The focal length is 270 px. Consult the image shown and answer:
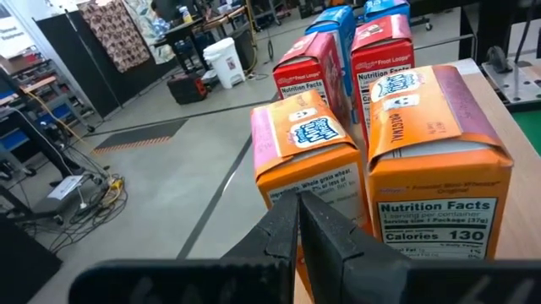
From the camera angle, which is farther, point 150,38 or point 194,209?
point 150,38

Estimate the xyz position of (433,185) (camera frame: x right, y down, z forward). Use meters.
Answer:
(0.053, 0.010, 0.089)

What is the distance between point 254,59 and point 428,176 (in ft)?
14.046

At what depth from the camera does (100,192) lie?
8.234 feet

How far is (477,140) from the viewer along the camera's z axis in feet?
0.273

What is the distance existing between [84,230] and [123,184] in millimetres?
544

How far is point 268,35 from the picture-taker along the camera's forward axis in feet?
16.881

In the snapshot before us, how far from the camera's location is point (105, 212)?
2296 mm

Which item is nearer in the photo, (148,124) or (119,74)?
(148,124)

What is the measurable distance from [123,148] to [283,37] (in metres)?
3.254

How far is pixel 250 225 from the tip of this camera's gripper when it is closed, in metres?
1.597

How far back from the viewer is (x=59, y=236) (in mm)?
2214

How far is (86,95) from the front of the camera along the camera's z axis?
14.238ft

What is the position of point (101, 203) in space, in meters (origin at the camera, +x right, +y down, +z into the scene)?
(-1.542, 0.437, 2.437)

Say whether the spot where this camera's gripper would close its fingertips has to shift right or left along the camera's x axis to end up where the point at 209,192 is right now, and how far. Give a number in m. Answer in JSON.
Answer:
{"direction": "left", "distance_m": 0.488}

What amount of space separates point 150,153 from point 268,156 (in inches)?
124.87

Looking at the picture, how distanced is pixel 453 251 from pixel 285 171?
0.246 ft

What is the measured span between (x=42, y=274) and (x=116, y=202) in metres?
0.706

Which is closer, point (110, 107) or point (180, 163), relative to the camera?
point (180, 163)

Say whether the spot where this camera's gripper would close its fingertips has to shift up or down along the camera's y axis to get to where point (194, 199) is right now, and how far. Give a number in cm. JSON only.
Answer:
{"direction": "down", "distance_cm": 31.8}

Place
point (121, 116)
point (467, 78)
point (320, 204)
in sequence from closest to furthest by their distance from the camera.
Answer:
point (320, 204) → point (467, 78) → point (121, 116)

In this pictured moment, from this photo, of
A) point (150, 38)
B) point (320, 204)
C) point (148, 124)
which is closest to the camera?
point (320, 204)

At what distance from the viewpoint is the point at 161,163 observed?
8.823 ft

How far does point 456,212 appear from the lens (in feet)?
0.311

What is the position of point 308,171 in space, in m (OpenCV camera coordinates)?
(0.013, 0.006, 0.102)

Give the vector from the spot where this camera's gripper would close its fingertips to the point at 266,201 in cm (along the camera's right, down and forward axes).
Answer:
(-1.3, 0.0, 0.0)

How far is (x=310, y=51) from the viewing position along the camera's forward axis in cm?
21.6
